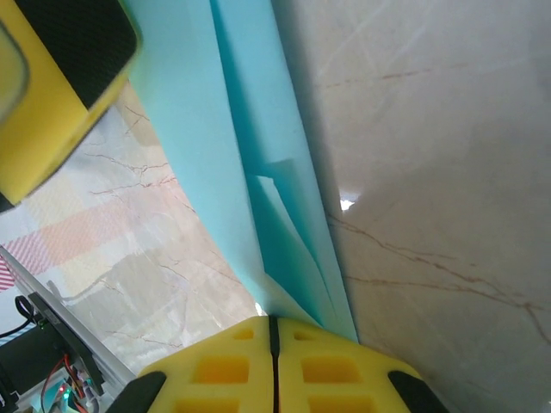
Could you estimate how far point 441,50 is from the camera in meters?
0.043

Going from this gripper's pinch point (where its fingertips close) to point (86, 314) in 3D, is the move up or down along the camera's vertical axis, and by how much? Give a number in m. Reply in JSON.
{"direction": "down", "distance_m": 0.056}

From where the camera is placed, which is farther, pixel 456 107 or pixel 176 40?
pixel 176 40

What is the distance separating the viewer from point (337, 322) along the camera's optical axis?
0.247 feet

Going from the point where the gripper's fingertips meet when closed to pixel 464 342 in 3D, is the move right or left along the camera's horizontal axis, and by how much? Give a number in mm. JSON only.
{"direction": "right", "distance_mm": 32}

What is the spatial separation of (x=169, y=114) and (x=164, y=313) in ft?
0.336

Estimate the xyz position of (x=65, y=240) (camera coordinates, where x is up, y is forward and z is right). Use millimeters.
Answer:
(-22, 224, -137)

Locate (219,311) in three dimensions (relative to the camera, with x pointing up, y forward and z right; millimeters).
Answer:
(-36, 116, -18)

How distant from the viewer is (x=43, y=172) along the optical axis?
8.7 centimetres

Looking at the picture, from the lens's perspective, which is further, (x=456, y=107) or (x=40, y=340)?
(x=40, y=340)

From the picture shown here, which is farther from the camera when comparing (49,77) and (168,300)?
(168,300)

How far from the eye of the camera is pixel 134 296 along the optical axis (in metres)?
0.173

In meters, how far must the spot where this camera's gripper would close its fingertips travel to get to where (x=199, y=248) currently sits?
0.036

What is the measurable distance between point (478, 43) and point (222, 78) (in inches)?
1.78

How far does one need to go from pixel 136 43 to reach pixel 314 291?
68mm

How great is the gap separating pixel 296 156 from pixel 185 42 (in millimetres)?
34

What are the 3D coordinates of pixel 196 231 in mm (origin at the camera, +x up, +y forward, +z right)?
(-7, 104, -23)

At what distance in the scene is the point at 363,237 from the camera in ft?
0.208

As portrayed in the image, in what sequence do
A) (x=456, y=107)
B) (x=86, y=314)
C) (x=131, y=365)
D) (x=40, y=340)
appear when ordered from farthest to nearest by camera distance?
1. (x=40, y=340)
2. (x=86, y=314)
3. (x=131, y=365)
4. (x=456, y=107)

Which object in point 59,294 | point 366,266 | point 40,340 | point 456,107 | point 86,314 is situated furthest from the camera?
point 40,340

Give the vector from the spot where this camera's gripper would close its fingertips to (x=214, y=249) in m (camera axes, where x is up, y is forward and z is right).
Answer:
(0.022, 0.008, -0.018)

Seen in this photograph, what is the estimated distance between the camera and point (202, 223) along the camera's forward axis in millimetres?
99

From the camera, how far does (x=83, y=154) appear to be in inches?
5.50

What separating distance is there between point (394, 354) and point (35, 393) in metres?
0.493

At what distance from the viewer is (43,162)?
0.084m

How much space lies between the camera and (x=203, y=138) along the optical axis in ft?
0.261
